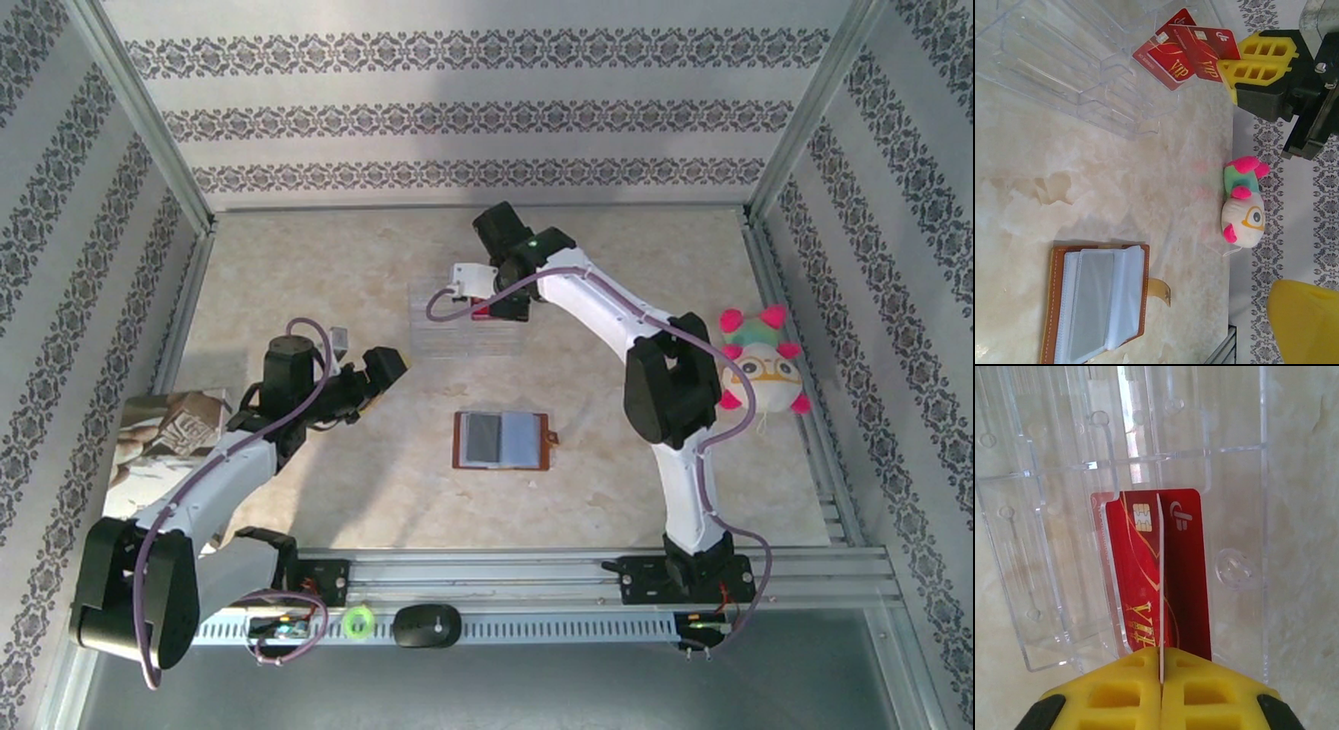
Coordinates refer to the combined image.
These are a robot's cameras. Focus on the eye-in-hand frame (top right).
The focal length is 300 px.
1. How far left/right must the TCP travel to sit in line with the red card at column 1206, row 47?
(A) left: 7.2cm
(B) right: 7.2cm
(B)
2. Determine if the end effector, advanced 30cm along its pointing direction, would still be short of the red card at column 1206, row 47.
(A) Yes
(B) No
(B)
